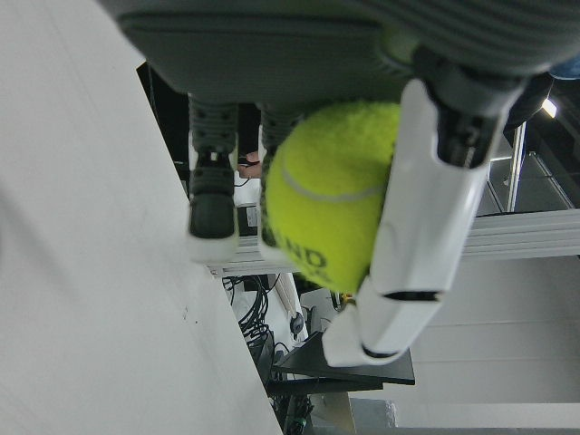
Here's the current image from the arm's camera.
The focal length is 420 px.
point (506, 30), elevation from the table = 31cm
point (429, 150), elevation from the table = 30cm
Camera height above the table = 29cm
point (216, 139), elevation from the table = 24cm
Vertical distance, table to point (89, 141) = 0cm
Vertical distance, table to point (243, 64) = 27cm
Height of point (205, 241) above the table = 23cm
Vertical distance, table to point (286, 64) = 28cm
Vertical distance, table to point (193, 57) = 26cm
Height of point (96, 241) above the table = 0cm
